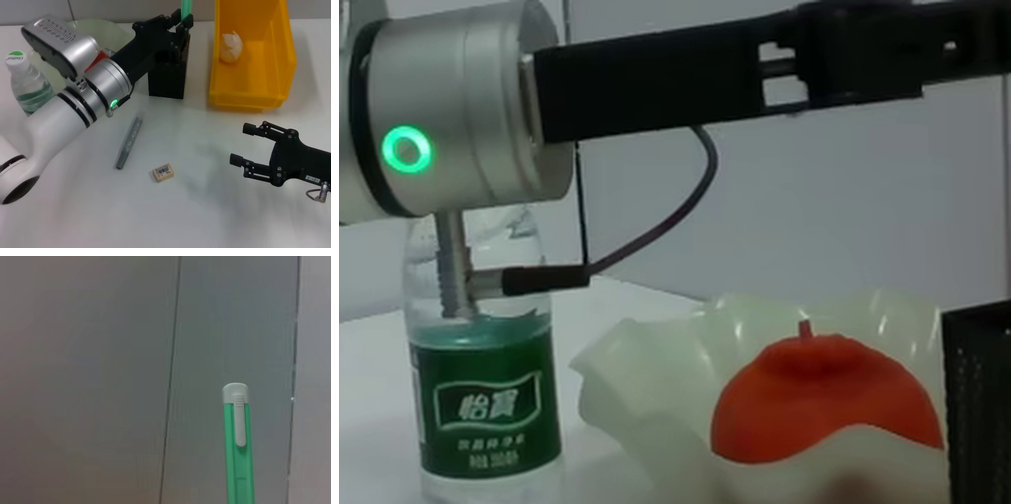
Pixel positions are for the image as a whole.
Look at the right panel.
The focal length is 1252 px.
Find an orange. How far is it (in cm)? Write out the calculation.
Position in the image: (825, 401)
Opposite edges: (719, 397), (919, 380)
Span in pixels = √((919 - 719)² + (397 - 380)²) = 201 px
Physical span ≈ 7.6 cm
Depth = focal length × physical span / span in pixels = 1252 × 7.6 / 201 = 47.3 cm
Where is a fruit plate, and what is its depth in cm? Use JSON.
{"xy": [660, 366], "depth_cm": 59.4}
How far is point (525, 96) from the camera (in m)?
0.362
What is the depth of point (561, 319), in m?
0.874
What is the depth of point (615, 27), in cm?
93.9
